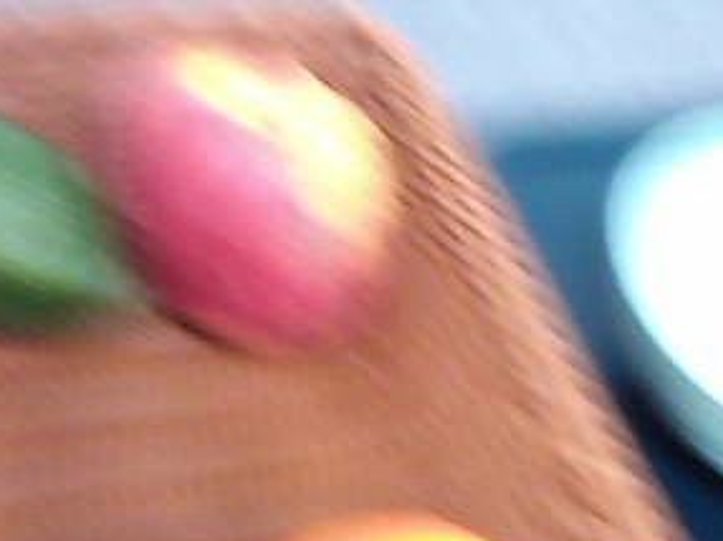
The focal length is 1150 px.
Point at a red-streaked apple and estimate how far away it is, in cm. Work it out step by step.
Position in the image: (254, 180)
Opposite edges: (250, 54), (250, 347)
Span in pixels = 347 - 54 = 293 px
Actual span ≈ 8.1 cm
Distance = focal length × actual span / span in pixels = 1150 × 8.1 / 293 = 31.8 cm
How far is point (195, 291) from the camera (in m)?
0.31
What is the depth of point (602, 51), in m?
0.48
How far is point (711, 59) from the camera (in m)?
0.49
